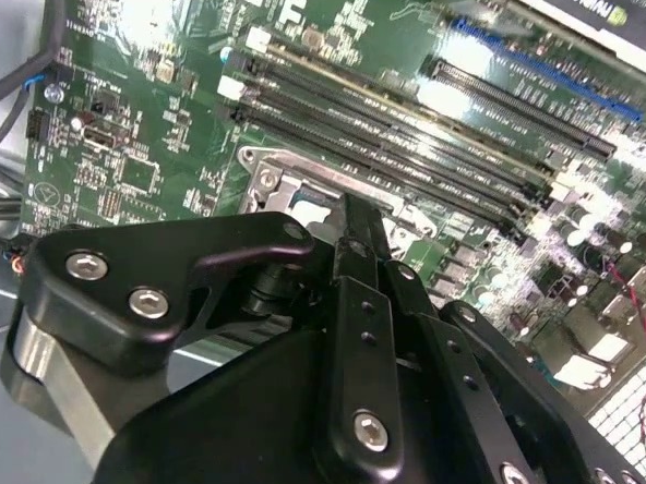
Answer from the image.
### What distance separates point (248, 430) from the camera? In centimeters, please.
6.2

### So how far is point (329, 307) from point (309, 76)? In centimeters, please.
12.2

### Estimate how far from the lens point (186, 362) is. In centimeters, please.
24.2

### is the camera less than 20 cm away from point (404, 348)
yes

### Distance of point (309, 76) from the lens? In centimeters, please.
18.2

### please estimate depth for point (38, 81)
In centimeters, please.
18.6

